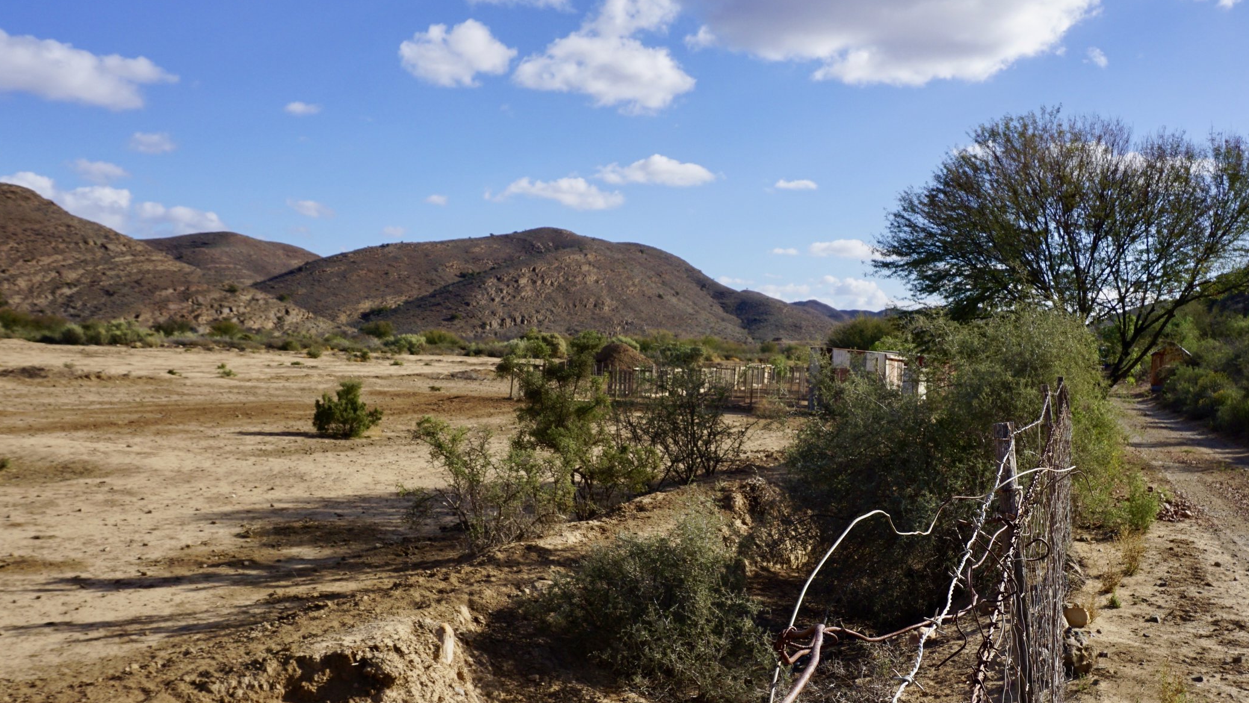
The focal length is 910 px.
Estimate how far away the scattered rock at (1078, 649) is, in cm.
676.2
